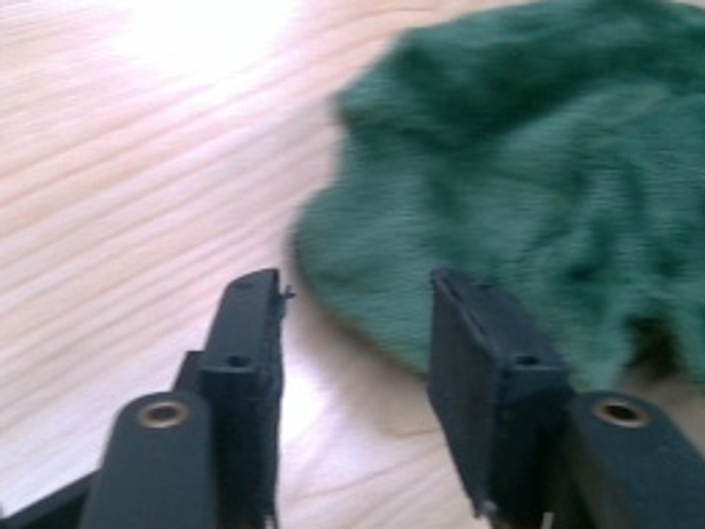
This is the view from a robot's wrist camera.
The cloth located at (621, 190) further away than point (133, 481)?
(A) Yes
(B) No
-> (A) Yes
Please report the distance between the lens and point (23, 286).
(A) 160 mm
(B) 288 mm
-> (A) 160 mm
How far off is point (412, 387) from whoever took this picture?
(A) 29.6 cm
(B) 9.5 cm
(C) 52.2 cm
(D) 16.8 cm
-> (D) 16.8 cm
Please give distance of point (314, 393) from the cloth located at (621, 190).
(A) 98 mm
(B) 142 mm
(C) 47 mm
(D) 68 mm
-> (A) 98 mm
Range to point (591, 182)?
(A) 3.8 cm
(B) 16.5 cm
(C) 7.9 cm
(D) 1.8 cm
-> (B) 16.5 cm
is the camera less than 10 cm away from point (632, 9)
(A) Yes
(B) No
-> (B) No
